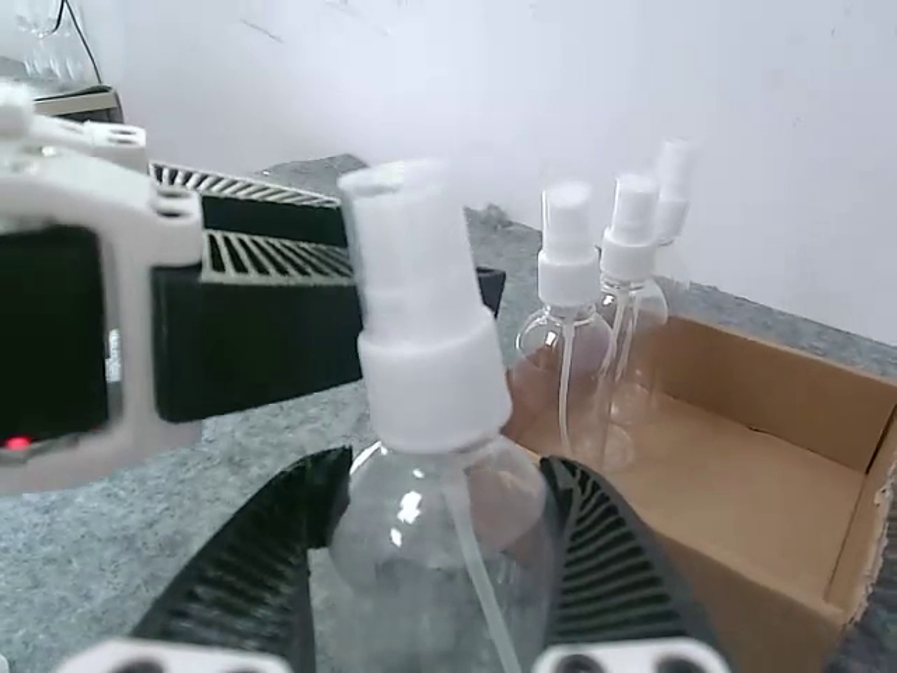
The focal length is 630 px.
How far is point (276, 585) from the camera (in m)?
0.089
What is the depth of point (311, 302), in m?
0.098
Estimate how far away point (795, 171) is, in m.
0.412
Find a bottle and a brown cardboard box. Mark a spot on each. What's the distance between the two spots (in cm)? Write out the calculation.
Bottle: at (565, 347), depth: about 24.1 cm
Brown cardboard box: at (758, 477), depth: about 30.6 cm
Gap across the image: about 12.2 cm
Depth gap = 30.6 - 24.1 = 6.5 cm
Straight-line distance = sqrt(gap across the image^2 + depth gap^2) = sqrt(12.2^2 + 6.5^2) = 13.8 cm
